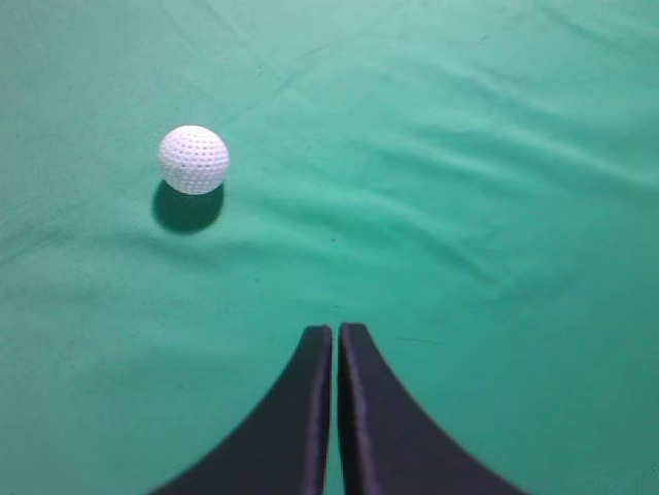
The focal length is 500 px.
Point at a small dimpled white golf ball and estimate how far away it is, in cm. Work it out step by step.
Position in the image: (193, 155)
Edges: (160, 160), (229, 160)
Span in the image = 229 - 160 = 69 px
Physical span ≈ 3.8 cm
Distance from the camera = focal length * physical span / span in the image = 500 * 3.8 / 69 = 27.5 cm
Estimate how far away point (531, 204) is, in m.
0.341
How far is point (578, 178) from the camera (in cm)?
35.3
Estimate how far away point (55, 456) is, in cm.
25.8
